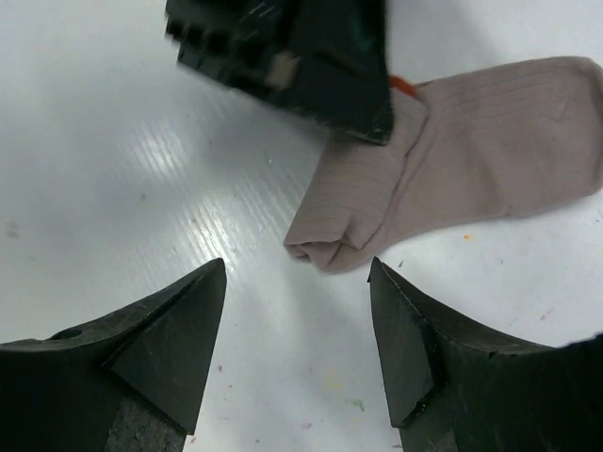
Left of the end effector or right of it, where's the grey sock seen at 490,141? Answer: right
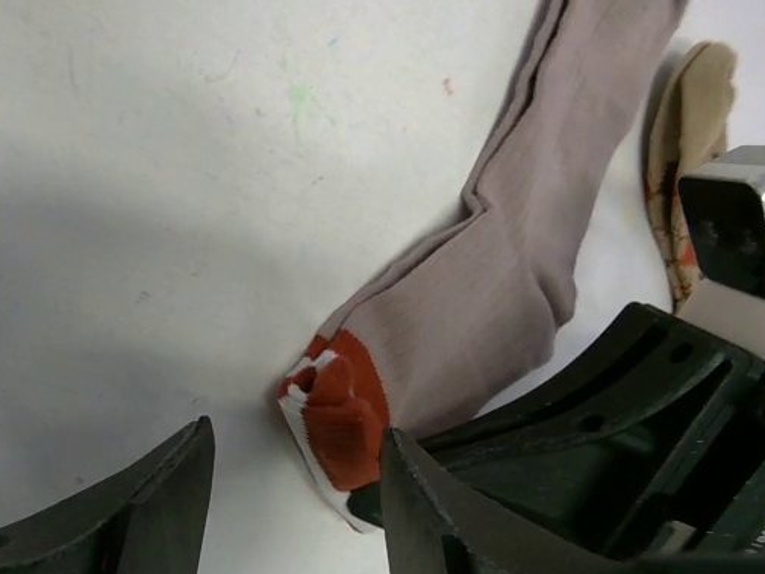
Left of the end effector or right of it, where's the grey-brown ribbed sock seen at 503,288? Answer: right
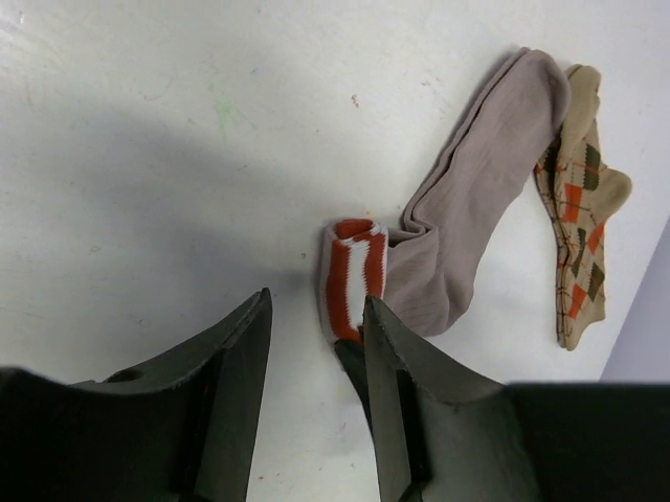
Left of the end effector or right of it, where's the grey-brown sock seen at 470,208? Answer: right
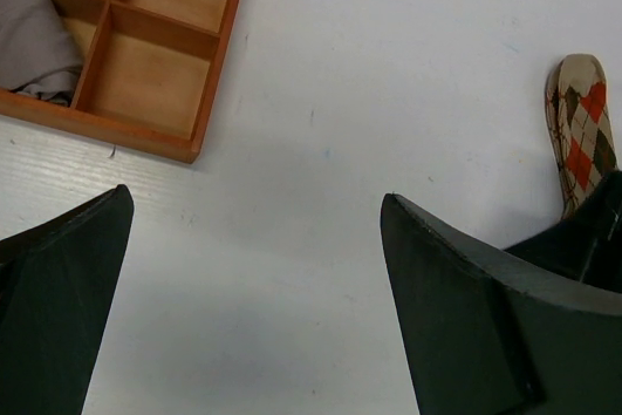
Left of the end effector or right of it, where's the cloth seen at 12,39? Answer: left
